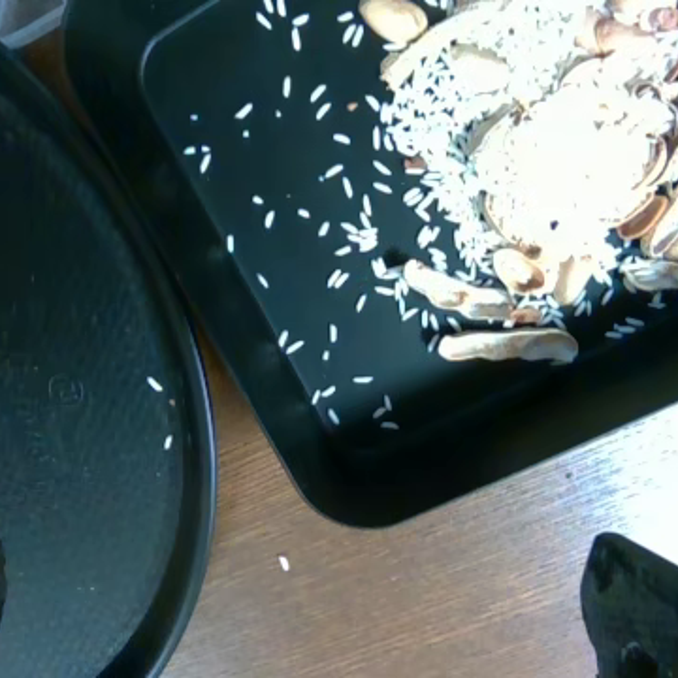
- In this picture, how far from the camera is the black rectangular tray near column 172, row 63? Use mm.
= 206
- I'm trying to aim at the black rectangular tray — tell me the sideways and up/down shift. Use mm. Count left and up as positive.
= [41, 70]
